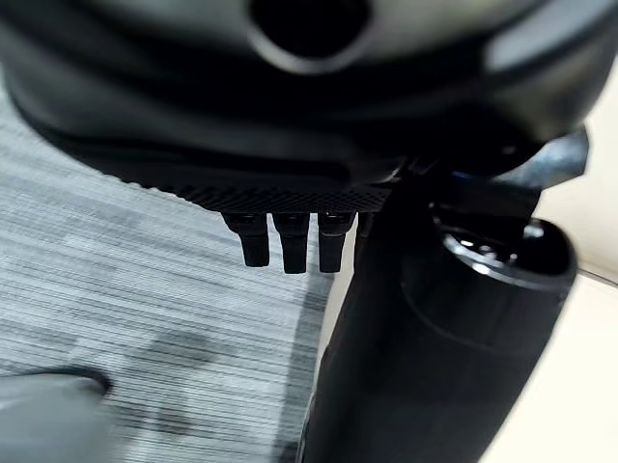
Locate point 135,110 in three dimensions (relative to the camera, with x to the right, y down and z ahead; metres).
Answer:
(-0.034, -0.024, 0.053)

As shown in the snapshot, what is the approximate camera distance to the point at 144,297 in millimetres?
571

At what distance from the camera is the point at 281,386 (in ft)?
1.970

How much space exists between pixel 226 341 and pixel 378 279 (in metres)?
0.589

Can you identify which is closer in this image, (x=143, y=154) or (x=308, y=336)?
(x=143, y=154)

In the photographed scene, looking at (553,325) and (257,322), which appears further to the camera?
(257,322)

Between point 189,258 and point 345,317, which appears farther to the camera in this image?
point 189,258

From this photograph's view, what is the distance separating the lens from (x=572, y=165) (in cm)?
6.4

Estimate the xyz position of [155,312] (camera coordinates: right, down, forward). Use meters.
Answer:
(-0.325, 0.134, 0.569)

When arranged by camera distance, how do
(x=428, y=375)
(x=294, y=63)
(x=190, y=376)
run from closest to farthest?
(x=294, y=63)
(x=428, y=375)
(x=190, y=376)

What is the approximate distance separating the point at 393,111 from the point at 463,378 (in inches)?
2.43

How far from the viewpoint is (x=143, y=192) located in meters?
0.624

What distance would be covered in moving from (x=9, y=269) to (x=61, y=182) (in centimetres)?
18.4

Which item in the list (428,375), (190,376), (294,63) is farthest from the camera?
(190,376)

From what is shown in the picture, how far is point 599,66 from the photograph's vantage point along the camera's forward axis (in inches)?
1.86

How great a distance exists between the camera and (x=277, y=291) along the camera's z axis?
25.49 inches

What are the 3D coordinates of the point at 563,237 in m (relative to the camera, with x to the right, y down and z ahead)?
(0.051, -0.001, 0.062)

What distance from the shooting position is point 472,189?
0.062 meters

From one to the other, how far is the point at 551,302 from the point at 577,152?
0.033m

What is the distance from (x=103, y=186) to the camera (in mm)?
604

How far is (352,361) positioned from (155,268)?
617 millimetres

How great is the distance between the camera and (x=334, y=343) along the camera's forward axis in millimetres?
98
